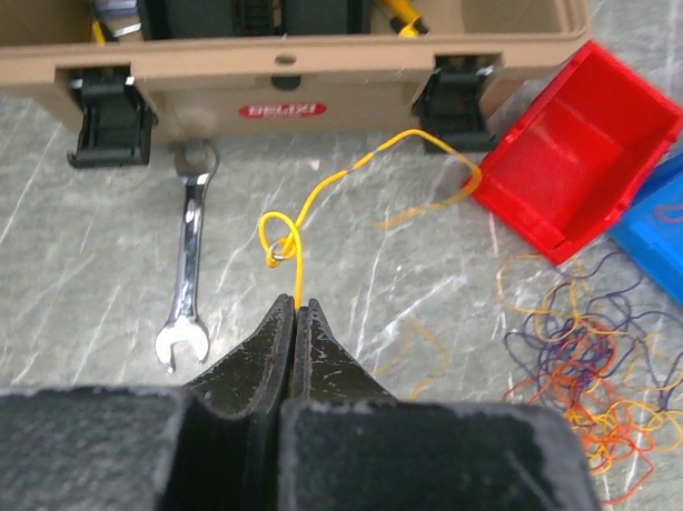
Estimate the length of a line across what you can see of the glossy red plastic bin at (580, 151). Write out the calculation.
Real size ≈ 18.4 cm
Edge pixels: (516, 231), (642, 80)
Size in pixels = √((642 − 516)² + (231 − 80)²) = 197 px
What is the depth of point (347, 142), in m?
0.503
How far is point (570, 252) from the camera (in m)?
0.445
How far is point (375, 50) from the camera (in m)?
0.331
